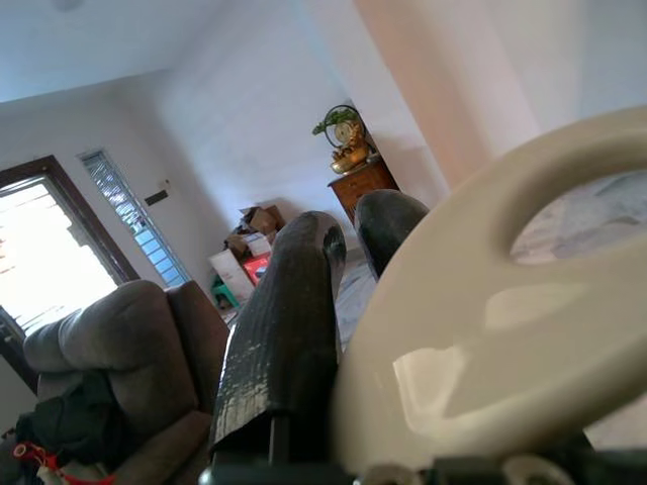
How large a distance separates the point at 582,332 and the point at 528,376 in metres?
0.012

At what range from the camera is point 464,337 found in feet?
0.262

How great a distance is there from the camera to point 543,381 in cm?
6.7

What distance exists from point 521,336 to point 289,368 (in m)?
0.054

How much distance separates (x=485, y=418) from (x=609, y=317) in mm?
26

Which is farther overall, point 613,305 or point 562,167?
point 562,167

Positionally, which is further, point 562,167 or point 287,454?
point 562,167

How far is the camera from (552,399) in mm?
66

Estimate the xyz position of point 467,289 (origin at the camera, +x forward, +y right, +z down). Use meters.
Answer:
(0.089, 0.031, 0.012)

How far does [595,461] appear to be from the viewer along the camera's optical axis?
62 mm

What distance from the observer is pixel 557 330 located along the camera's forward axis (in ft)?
0.230

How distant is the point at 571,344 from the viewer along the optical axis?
0.222 feet

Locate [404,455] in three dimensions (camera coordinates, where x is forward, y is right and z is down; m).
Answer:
(0.072, 0.014, 0.039)

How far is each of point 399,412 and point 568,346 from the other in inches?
1.26

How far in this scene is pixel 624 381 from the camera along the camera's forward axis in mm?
63

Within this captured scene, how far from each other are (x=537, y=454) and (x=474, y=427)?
0.011 m

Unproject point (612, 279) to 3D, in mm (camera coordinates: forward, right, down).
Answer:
(70, 50, 8)

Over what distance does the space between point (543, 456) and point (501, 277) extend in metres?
0.033

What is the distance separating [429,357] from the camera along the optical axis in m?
0.081

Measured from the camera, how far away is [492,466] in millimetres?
62

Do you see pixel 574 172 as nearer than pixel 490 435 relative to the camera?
No
